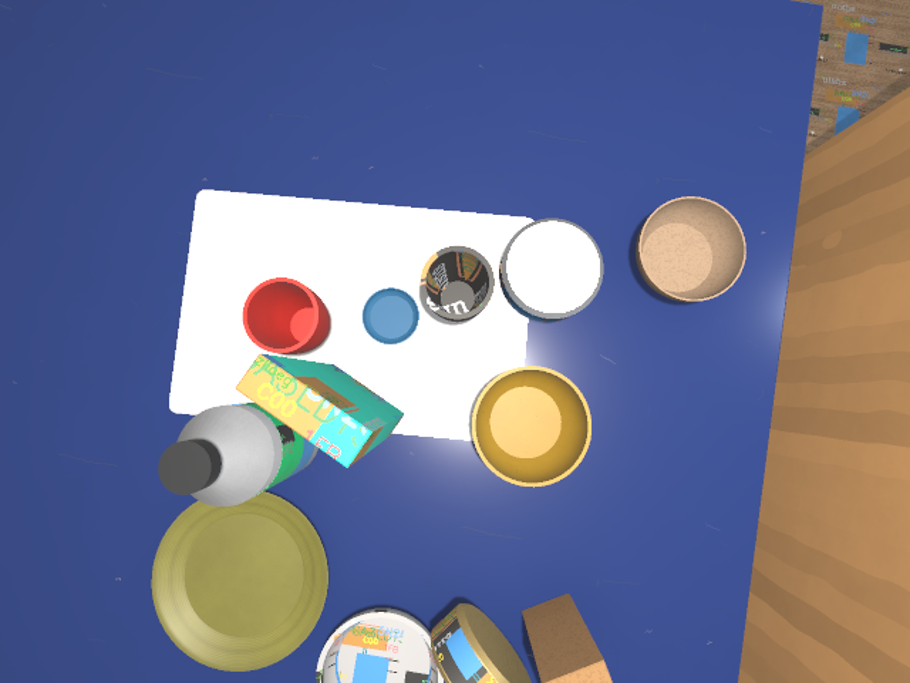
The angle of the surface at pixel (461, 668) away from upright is 59 deg.
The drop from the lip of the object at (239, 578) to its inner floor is 0.9 cm.
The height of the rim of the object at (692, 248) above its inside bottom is 3.1 cm.
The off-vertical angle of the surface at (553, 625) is 0 deg.
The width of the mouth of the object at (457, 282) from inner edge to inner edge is 4.8 cm.
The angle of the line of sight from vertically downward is 5 deg.
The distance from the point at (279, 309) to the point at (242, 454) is 15.4 cm.
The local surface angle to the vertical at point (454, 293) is 90 deg.
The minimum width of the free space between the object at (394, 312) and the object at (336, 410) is 3.8 cm.
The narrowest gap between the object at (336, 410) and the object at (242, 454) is 2.1 cm.
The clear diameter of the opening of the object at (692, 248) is 8.4 cm.
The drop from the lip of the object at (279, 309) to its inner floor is 7.3 cm.
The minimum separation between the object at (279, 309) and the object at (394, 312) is 2.7 cm.
